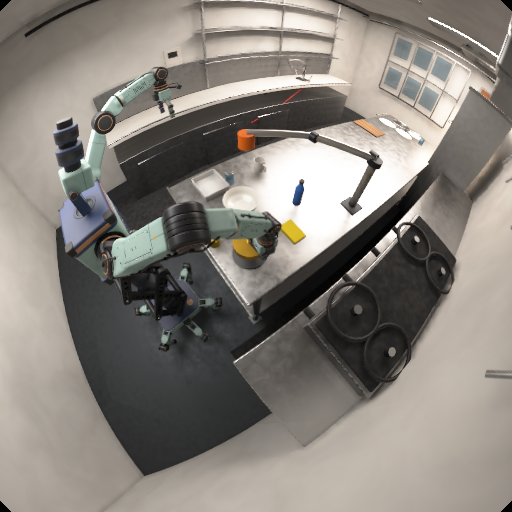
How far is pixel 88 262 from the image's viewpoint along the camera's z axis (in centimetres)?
56.8

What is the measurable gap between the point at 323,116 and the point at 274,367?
4.09 m

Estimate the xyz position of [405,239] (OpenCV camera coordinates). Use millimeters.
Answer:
(890, -98, 1054)

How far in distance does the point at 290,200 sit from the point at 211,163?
74.20 inches

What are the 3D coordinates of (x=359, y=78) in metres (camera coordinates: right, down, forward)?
(2.386, -4.092, 3.300)

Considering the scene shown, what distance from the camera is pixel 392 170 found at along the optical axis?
5.267 feet

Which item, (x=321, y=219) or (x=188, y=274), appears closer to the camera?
(x=321, y=219)

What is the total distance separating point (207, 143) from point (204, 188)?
148.2cm

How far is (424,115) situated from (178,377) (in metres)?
5.64

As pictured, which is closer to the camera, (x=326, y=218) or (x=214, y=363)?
(x=326, y=218)

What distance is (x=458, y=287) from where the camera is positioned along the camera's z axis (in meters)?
0.80

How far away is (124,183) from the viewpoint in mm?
2608

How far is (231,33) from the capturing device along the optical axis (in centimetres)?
168.2

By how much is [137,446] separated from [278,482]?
1616 mm

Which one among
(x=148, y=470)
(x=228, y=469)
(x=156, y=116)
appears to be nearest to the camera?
(x=228, y=469)

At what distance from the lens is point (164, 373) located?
1.56m

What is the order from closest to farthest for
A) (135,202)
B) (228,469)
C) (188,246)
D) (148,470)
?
1. (188,246)
2. (228,469)
3. (148,470)
4. (135,202)

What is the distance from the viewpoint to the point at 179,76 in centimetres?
187.8

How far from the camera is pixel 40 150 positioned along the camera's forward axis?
1358mm

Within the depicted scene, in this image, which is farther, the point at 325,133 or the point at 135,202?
the point at 135,202

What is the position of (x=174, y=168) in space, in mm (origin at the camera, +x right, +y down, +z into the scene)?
(-1035, -1111, 2423)

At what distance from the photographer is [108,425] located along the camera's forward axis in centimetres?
122.0

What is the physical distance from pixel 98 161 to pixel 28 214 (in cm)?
243.1
